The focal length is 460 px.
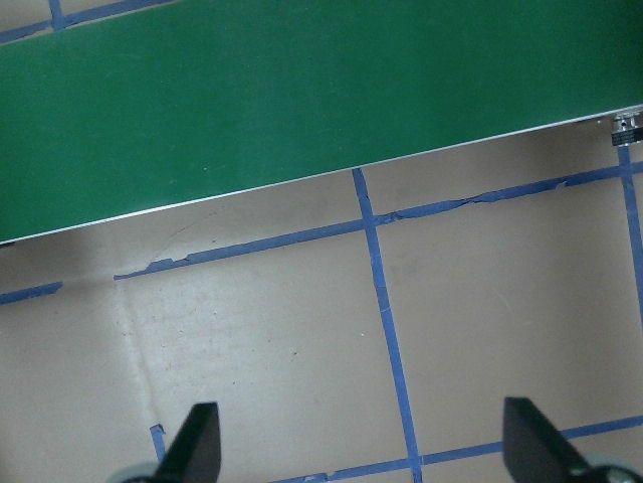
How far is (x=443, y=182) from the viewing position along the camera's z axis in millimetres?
435

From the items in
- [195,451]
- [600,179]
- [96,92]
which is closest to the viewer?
[195,451]

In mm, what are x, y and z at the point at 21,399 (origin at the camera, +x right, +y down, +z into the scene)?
(-310, 162, 471)

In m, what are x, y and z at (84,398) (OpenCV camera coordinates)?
(-0.244, 0.160, 0.469)

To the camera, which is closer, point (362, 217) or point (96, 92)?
point (96, 92)

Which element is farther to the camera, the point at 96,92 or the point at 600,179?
the point at 600,179

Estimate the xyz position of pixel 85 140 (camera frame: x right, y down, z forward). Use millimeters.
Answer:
(-190, -80, 368)

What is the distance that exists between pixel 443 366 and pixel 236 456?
0.23 meters

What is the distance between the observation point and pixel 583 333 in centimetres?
44.7

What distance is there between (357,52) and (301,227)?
16.6 cm

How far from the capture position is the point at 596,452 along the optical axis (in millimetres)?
461

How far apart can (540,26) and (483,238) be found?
18.4 cm

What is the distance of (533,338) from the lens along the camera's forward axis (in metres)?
0.45

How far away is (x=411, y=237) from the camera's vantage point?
1.449ft

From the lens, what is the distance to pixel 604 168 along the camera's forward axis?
42.9cm

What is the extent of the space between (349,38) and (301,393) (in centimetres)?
32.7

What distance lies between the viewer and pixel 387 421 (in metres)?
0.46

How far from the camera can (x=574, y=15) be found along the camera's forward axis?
0.34 m

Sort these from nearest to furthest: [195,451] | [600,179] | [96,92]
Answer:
[195,451] → [96,92] → [600,179]

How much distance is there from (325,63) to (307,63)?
0.01 meters

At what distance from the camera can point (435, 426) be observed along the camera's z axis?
0.46m

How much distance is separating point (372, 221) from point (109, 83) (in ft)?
0.82

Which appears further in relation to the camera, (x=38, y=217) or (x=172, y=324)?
(x=172, y=324)
